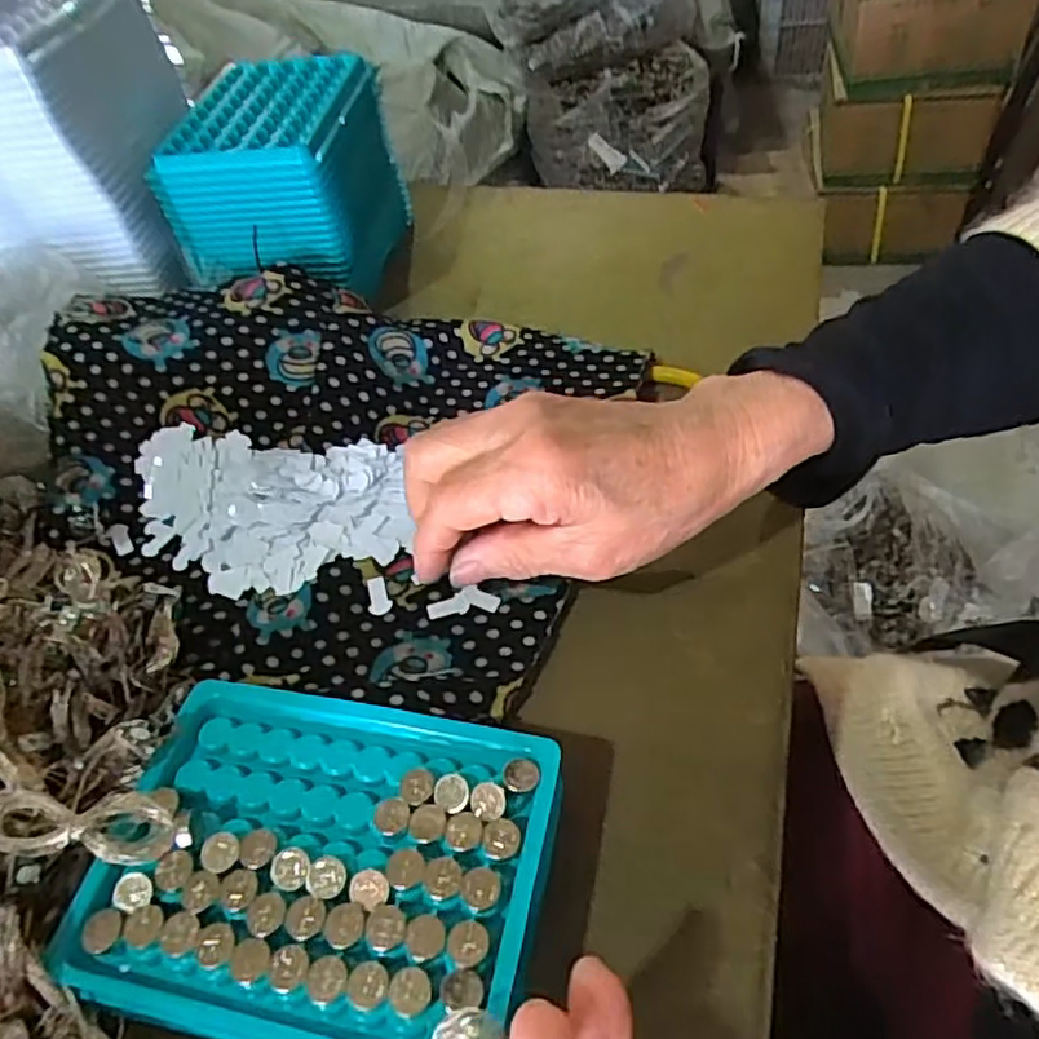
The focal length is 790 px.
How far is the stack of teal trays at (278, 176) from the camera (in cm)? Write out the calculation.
Opposite edges: (148, 179), (402, 179)
Real size: about 15.0 cm
Size in the image = 402 - 148 = 254 px
Distance = focal length * real size / size in the image = 790 * 15.0 / 254 = 46.7 cm
